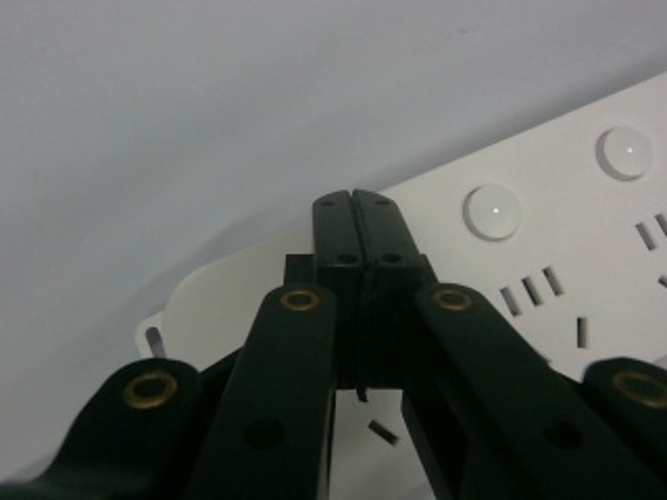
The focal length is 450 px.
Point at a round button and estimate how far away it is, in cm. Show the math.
Location: (492, 209)
Endpoints: (463, 213), (520, 213)
Apparent size = 520 − 463 = 57 px
True size ≈ 1.5 cm
Depth = focal length × true size ÷ apparent size = 450 × 1.5 ÷ 57 = 11.8 cm
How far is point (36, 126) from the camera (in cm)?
15.0
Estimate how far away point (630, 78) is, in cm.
16.5
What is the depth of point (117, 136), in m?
0.150
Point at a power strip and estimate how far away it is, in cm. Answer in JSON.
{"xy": [590, 221], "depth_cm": 12.1}
